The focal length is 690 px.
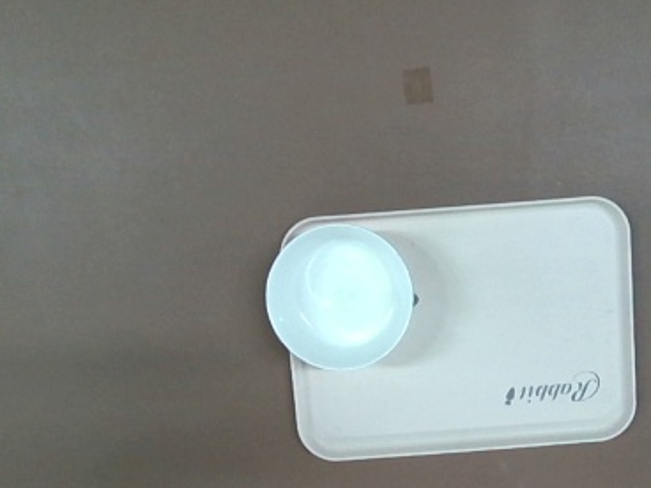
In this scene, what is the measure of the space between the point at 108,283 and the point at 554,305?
1.302ft

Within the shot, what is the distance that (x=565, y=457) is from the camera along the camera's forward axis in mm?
591

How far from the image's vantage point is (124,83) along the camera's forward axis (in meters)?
0.627

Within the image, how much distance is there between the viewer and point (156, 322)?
0.631m

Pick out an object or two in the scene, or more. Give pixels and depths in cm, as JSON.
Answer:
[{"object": "bowl", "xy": [344, 296], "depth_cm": 59.2}, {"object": "tray", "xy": [543, 320], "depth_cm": 58.9}]

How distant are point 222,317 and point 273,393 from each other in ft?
0.270

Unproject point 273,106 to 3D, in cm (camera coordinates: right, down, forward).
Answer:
(-4.3, -11.7, 61.3)

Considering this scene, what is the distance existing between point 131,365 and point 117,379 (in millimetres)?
19

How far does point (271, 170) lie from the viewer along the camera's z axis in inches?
24.20

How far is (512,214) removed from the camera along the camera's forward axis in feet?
1.937

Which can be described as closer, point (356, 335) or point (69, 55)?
point (356, 335)

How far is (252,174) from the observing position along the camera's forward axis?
61.7 centimetres

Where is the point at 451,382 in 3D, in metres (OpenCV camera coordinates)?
(0.114, 0.125, 0.601)

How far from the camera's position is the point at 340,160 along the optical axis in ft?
1.993

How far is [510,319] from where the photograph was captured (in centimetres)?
59.3

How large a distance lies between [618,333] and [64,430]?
20.10 inches

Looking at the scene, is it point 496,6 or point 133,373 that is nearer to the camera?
point 496,6
